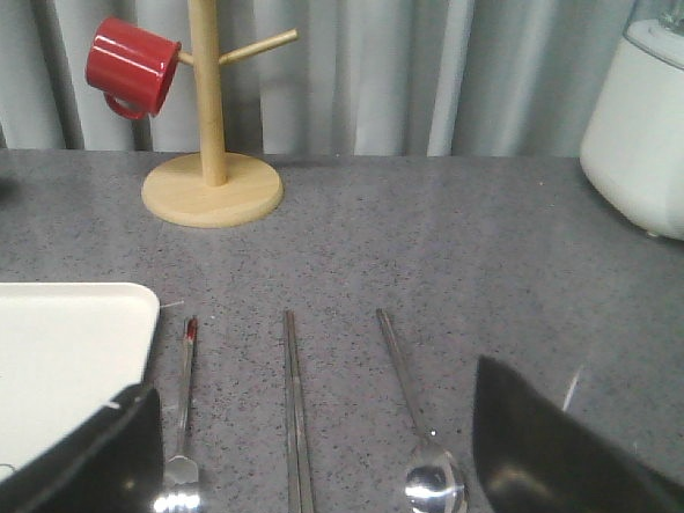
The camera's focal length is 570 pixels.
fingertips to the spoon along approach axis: 17.3 centimeters.
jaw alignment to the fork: Left by 7.9 centimeters, down by 17.0 centimeters.
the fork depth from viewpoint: 32.6 centimeters.
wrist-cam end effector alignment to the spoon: Right by 7.0 centimeters, down by 17.4 centimeters.
